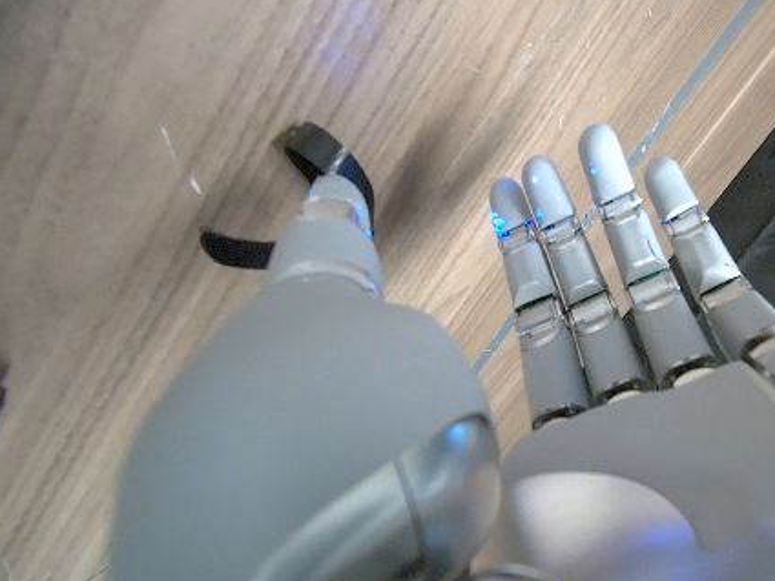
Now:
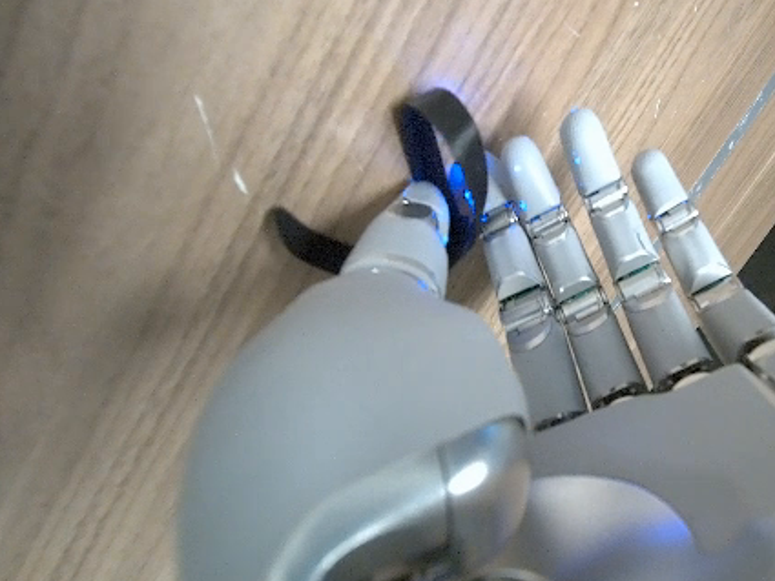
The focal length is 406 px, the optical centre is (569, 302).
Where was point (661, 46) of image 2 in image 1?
[558, 74]
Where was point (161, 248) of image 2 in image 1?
[135, 233]
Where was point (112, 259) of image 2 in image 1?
[99, 240]
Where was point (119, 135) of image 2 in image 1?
[106, 156]
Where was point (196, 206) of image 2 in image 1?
[162, 203]
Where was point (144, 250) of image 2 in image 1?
[123, 234]
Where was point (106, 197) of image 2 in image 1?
[96, 197]
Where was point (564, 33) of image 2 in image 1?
[464, 70]
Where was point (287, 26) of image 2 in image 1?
[230, 78]
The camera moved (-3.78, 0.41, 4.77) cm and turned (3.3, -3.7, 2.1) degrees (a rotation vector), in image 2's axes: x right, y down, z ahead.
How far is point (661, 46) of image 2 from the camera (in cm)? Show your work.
In image 1: (558, 74)
Lens distortion: small, but non-square pixels can throw off triangulation
Estimated depth ≈ 18.8 cm
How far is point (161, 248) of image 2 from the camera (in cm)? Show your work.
In image 1: (135, 233)
Lens distortion: small
With the camera's turn undone = (135, 233) rotated by (-3.3, 3.7, -2.1) degrees = (189, 275)
Shift in x = 189 − 161 = 28 px
Pixels from centre = 189 − 569 = -380 px
Depth = (focal length × move right − pixels from centre × move ahead) ÷ shift = (406 × (-3.78) − (-380) × 4.77) ÷ 28 = (-1534.68 − (-1812.6)) ÷ 28 = 277.92 ÷ 28 = 9.9 cm
